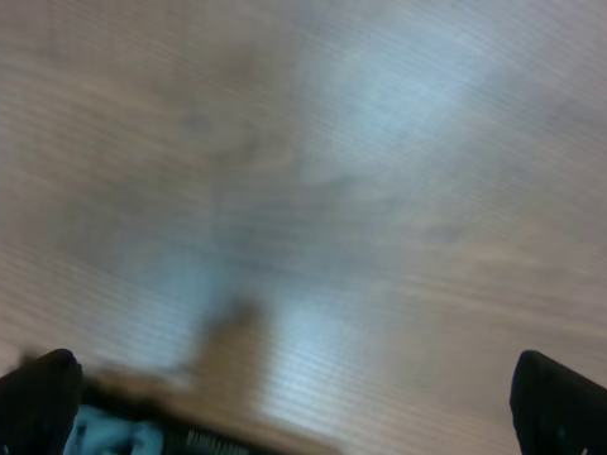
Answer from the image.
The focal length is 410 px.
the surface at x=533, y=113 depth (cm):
26.0
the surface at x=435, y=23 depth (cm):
24.5
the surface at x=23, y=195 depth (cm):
26.0
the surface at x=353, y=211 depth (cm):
27.1
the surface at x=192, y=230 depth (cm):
27.1
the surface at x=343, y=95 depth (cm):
25.3
